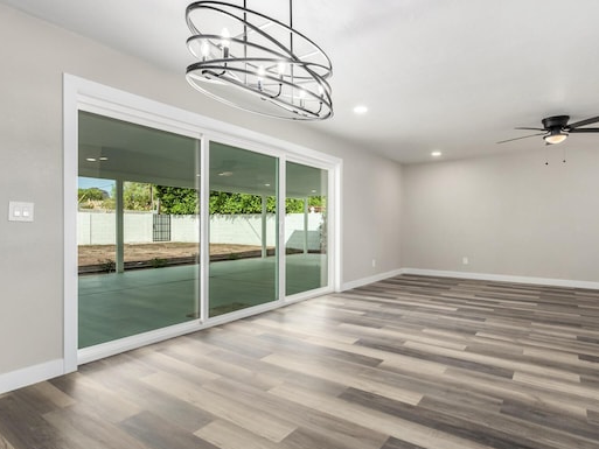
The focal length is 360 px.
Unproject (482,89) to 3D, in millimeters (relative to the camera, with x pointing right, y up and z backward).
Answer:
(1975, 1456, -3802)

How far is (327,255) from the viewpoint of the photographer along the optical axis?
599cm

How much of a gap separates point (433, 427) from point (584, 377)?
149 centimetres

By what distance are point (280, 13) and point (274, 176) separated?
2.57 meters

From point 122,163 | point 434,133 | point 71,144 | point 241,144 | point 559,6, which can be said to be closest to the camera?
point 559,6

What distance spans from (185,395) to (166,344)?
3.76ft

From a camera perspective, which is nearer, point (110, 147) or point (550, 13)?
point (550, 13)

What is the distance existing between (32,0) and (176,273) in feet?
7.96

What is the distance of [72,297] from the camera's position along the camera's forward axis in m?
2.78

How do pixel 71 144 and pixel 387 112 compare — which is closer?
pixel 71 144

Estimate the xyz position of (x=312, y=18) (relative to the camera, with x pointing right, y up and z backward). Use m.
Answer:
(0.09, 1.46, -2.53)

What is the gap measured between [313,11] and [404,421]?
2.68m

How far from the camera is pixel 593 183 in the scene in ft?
20.8

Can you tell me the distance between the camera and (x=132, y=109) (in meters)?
3.23

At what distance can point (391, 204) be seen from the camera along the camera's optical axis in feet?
25.8

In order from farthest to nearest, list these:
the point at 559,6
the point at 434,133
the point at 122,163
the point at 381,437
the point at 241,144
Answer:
the point at 434,133 → the point at 241,144 → the point at 122,163 → the point at 559,6 → the point at 381,437

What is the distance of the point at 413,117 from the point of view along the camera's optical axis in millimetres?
4796

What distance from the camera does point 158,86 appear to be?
338 cm

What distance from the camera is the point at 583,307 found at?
4813 mm

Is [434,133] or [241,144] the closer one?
[241,144]

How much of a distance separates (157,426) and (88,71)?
2.67 meters

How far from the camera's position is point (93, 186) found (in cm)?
302

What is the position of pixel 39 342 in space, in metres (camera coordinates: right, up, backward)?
(-1.87, -0.85, -2.59)
